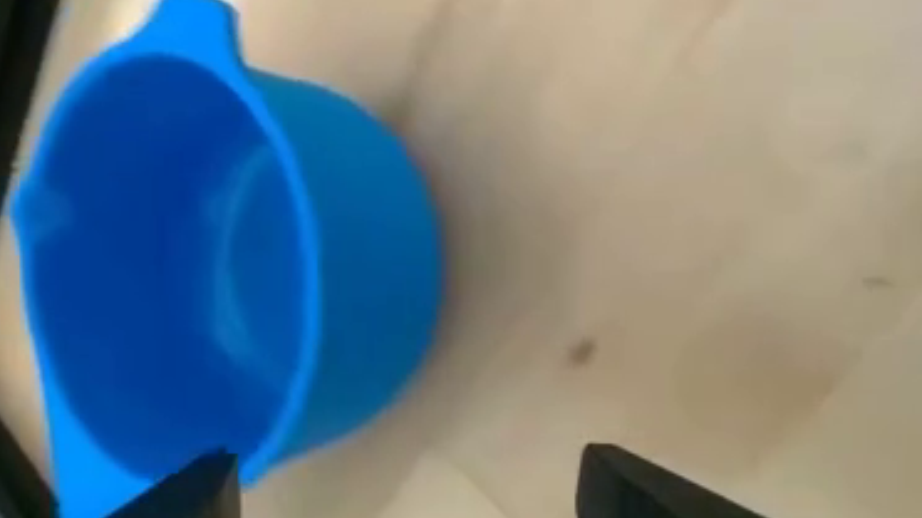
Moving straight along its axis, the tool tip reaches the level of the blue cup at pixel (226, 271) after 8 centimeters.
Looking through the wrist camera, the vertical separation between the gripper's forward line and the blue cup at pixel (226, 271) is 1 centimeter up.
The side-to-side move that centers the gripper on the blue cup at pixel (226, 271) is 4 centimeters left.
